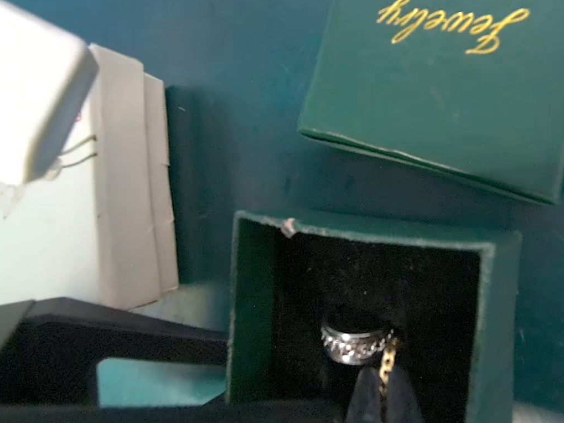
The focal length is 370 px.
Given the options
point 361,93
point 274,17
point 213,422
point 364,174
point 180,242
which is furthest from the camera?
point 180,242

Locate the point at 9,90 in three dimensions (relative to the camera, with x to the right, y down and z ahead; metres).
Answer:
(-0.047, -0.020, 0.079)

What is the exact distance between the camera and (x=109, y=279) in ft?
0.505

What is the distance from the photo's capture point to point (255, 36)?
0.161 meters

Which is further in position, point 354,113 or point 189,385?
point 189,385

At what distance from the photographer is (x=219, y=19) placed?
0.559ft

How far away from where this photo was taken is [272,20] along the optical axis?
0.517ft

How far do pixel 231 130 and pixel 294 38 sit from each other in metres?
0.044

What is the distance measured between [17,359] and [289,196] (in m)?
0.088

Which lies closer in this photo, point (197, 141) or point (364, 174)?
point (364, 174)

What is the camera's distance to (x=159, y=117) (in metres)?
0.172

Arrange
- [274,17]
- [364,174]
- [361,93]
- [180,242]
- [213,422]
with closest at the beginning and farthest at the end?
[213,422] → [361,93] → [364,174] → [274,17] → [180,242]

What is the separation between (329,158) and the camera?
0.144 metres

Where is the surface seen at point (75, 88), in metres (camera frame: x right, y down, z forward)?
(-0.038, -0.022, 0.083)

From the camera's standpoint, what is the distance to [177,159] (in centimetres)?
18.0

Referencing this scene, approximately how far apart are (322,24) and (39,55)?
0.099 m

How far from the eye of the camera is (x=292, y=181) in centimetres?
15.2

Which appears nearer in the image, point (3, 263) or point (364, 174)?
point (364, 174)

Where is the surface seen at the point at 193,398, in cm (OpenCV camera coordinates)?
(-3.4, 7.3, 17.4)

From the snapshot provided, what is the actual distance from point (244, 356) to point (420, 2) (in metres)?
0.121

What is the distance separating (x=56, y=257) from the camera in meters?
0.160

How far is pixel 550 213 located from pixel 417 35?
0.226 ft
